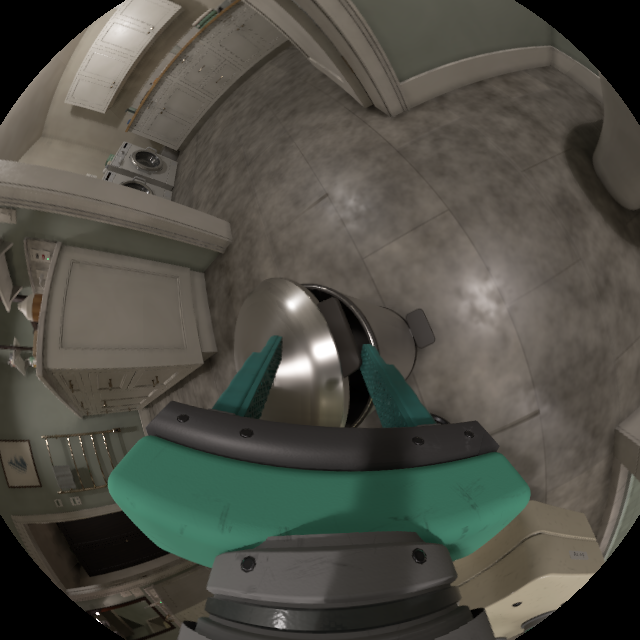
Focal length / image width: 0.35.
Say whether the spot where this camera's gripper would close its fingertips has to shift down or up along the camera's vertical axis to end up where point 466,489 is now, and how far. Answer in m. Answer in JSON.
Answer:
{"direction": "down", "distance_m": 0.018}

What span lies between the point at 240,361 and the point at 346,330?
18.0 centimetres

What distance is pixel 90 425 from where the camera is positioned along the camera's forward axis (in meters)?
1.228

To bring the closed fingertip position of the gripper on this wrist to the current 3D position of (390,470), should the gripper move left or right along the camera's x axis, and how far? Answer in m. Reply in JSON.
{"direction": "right", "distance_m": 0.019}

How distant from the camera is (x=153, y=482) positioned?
35 mm

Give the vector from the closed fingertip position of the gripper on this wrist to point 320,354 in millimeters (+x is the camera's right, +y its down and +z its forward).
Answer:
(-1, 2, 2)

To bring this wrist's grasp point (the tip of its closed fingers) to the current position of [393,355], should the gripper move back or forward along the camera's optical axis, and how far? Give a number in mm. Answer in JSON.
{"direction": "forward", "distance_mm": 131}

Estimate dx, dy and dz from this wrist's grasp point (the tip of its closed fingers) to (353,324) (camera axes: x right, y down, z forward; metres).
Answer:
(0.093, -0.017, 0.427)

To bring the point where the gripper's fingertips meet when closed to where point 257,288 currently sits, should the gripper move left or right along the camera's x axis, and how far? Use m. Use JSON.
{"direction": "left", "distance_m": 0.085}

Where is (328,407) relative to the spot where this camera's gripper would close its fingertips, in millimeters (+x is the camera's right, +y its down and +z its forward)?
(6, 55, 1)

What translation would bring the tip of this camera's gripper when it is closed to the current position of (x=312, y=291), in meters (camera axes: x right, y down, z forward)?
(-0.014, -0.076, 0.159)

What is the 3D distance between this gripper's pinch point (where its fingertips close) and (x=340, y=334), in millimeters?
24

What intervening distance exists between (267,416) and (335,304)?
168mm

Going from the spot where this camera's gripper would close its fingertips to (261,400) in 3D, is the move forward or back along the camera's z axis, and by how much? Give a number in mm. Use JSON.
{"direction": "back", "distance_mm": 82}

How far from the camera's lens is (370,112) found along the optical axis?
2.114 ft

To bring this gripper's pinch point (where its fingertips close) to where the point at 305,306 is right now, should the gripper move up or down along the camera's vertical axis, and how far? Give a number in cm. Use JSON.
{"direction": "up", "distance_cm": 4.3}

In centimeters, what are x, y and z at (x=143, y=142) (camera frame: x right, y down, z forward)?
(-257.6, -259.0, 181.6)

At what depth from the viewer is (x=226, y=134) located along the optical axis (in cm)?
131.0

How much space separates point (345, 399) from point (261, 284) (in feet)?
0.594

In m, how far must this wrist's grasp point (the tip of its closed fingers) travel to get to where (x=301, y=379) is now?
0.037
